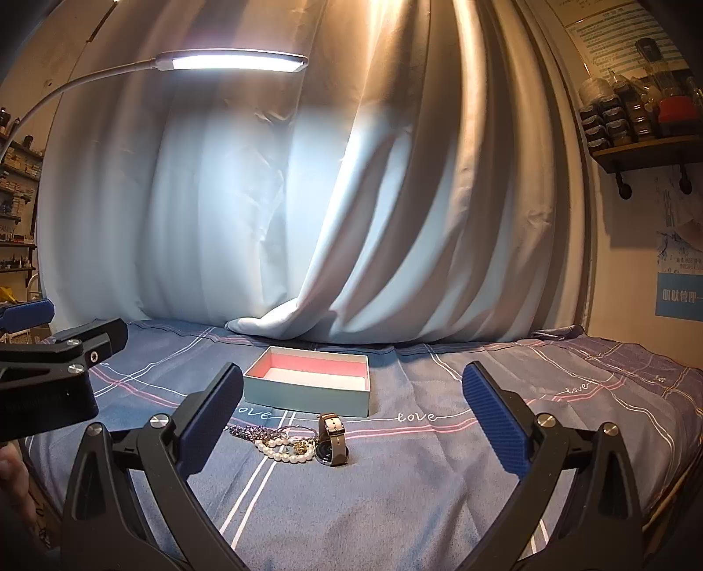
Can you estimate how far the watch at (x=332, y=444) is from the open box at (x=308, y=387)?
~13.2 cm

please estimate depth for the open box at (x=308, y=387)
~38.3 cm

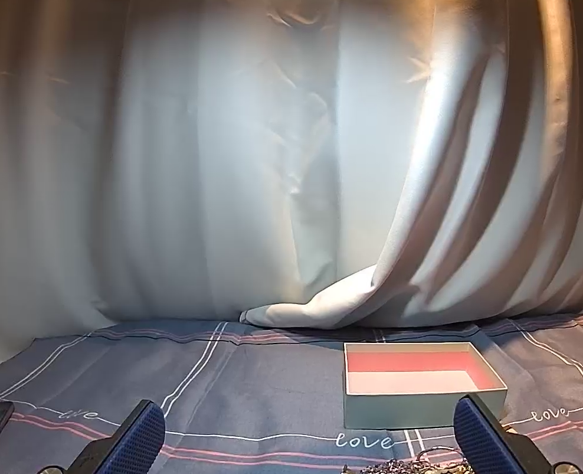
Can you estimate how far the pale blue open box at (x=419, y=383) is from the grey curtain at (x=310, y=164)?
~40.9 cm

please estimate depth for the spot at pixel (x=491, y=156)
~49.9 cm

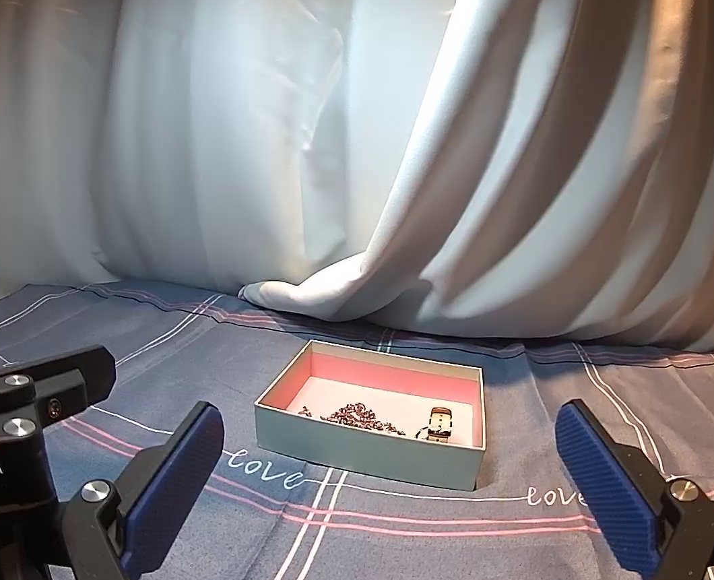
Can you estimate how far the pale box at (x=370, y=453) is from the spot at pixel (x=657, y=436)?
~32.2 cm

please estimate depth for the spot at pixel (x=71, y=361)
~10.3 cm

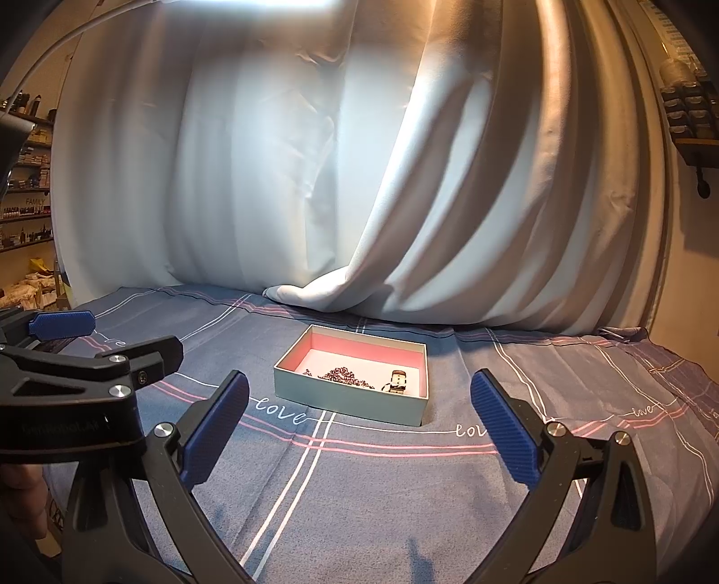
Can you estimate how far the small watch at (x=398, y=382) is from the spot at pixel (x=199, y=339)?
~37.5 cm

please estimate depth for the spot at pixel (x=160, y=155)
~50.6 cm

